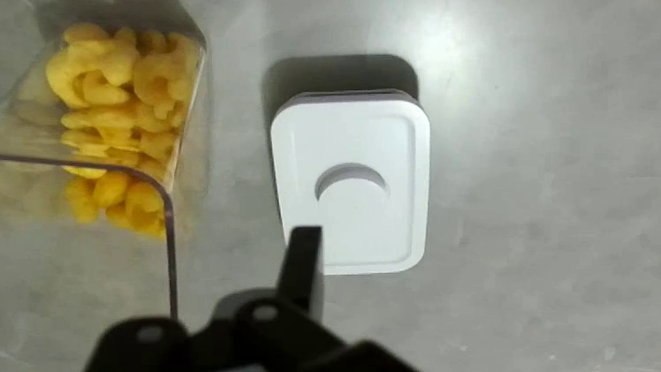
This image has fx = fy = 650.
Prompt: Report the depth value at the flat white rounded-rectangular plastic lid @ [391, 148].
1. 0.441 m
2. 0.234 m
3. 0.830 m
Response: 1

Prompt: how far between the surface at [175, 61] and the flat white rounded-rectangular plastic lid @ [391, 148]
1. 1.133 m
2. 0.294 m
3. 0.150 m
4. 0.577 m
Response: 3

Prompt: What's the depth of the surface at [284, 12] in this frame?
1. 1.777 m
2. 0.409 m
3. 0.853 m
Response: 2

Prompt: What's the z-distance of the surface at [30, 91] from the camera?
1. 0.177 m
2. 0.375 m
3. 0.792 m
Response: 2

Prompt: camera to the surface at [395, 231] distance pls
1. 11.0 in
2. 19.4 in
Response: 2

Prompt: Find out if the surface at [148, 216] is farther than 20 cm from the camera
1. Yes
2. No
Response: 1

